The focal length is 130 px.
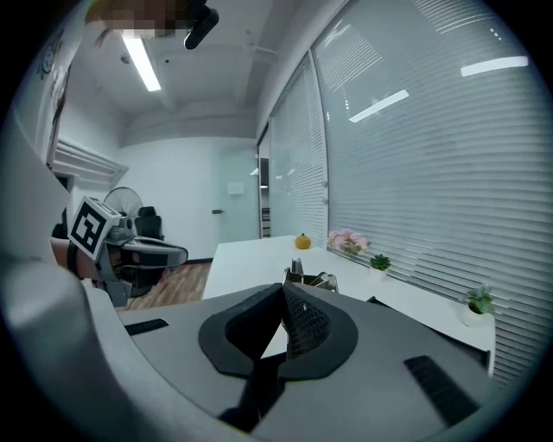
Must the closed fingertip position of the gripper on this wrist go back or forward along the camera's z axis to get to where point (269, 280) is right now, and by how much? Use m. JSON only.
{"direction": "forward", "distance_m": 0.334}

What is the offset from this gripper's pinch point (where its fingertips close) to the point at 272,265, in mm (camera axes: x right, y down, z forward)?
(-33, 153, 451)

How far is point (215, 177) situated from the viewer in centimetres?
219.5

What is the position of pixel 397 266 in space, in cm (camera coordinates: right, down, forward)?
(40.7, 16.8, 35.8)

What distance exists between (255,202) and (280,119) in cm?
152.5

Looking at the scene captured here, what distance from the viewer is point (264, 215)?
2.563 meters

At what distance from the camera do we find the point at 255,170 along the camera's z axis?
244.3cm

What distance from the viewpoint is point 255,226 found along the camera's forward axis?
98.80 inches

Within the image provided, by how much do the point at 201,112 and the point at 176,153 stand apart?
1.005 meters

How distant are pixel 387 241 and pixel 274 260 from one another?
0.487 metres

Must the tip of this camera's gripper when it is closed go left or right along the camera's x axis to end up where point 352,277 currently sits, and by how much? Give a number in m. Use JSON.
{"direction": "right", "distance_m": 0.260}

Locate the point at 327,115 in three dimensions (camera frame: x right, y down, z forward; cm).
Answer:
(26.5, -60.7, 62.4)

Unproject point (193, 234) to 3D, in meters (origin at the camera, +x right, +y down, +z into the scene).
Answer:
(-1.622, 0.284, 2.122)

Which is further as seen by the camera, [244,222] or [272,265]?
[244,222]

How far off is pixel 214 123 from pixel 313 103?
236.7 centimetres

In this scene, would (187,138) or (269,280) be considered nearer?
(269,280)

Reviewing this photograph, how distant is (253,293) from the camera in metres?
0.084

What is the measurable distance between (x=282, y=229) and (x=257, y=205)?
4.224ft

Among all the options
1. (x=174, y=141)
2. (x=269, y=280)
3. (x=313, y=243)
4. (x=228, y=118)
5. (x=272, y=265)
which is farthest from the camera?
(x=228, y=118)

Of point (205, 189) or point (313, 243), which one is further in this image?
point (205, 189)

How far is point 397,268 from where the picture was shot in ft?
1.161

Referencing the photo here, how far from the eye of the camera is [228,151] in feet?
7.360

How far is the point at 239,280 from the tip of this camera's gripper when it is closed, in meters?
0.395

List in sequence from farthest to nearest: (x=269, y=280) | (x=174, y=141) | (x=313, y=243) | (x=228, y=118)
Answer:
1. (x=228, y=118)
2. (x=174, y=141)
3. (x=313, y=243)
4. (x=269, y=280)

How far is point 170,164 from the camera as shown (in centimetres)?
189.2

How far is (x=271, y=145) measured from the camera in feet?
5.221

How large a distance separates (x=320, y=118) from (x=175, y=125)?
289.9cm
